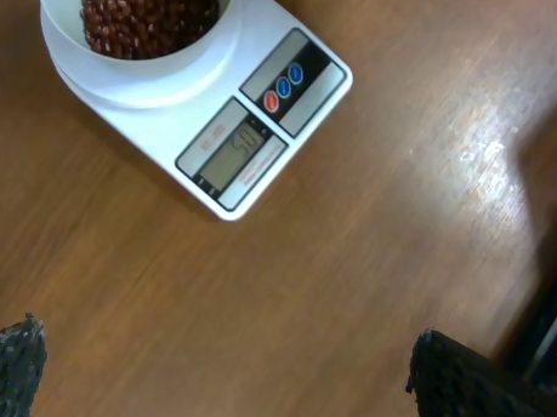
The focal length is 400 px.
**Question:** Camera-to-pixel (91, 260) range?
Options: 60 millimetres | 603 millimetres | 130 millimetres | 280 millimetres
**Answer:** 280 millimetres

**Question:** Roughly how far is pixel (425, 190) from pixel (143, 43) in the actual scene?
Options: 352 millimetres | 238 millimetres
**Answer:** 238 millimetres

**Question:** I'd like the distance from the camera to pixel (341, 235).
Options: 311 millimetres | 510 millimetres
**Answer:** 311 millimetres

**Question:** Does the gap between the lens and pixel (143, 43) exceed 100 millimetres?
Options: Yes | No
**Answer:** Yes

